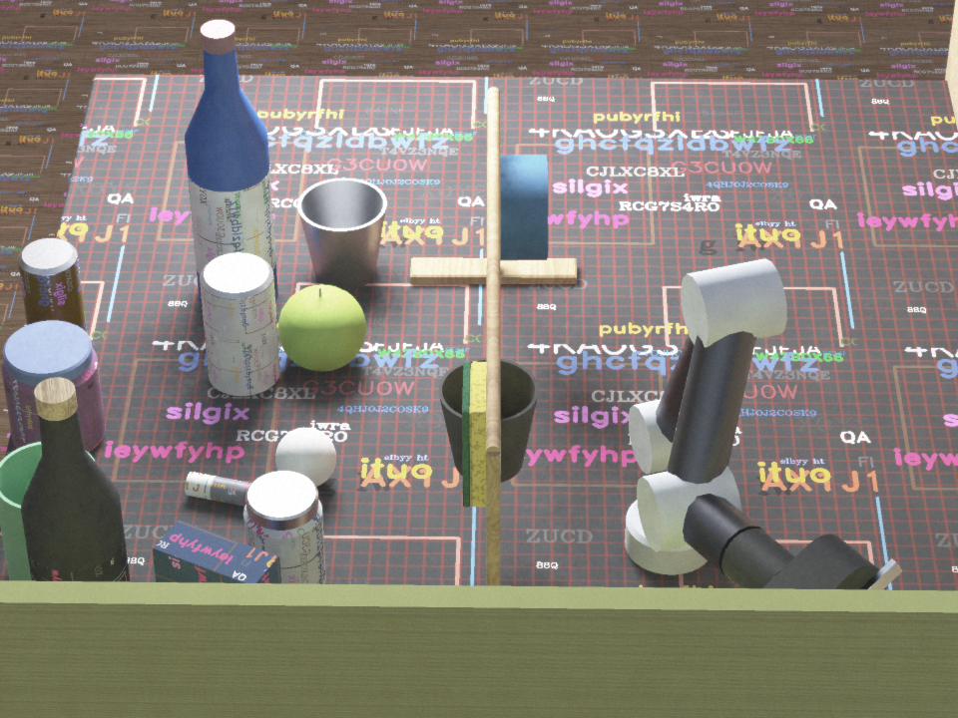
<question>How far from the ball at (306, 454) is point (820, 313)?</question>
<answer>~0.54 m</answer>
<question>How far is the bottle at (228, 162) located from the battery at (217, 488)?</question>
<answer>~0.30 m</answer>
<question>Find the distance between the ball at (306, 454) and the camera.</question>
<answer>~2.28 m</answer>
